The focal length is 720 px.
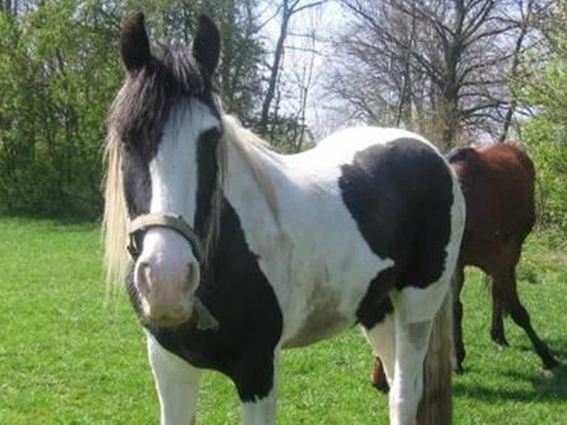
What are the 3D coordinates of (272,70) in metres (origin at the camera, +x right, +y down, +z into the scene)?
(-0.43, -5.37, 27.70)

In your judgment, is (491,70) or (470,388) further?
(491,70)

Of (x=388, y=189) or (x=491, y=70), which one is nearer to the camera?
(x=388, y=189)

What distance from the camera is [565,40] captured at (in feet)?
44.8

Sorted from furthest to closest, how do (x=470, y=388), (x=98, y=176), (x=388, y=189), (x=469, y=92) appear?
1. (x=469, y=92)
2. (x=98, y=176)
3. (x=470, y=388)
4. (x=388, y=189)

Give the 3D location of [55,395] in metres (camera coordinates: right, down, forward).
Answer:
(-1.77, 1.42, 5.47)

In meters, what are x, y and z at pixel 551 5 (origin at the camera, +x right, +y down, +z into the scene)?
(8.08, -6.25, 22.77)

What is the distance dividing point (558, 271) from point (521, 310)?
7.54m

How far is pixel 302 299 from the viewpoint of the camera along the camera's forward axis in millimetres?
2940

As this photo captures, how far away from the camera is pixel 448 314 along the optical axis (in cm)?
396

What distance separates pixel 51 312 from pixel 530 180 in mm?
5608

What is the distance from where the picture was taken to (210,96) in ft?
8.07

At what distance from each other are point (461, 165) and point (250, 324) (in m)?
4.30

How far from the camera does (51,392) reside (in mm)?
5536

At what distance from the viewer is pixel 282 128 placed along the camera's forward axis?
89.2 ft

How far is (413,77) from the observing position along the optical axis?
29.8 meters

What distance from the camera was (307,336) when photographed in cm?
314

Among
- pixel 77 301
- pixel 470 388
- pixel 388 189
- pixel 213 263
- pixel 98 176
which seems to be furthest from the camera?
pixel 98 176

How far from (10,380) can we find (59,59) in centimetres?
2079

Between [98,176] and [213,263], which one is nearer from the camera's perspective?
[213,263]

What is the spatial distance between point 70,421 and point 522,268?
31.7ft

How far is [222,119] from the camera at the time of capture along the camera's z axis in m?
2.56

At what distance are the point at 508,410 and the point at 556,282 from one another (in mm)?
7341
